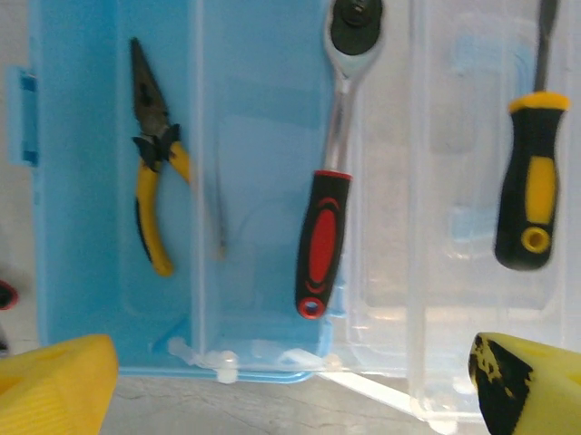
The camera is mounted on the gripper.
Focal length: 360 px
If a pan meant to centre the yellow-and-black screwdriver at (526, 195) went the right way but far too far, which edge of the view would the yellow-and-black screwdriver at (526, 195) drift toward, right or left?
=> left
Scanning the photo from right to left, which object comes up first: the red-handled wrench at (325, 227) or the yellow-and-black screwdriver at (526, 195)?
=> the yellow-and-black screwdriver
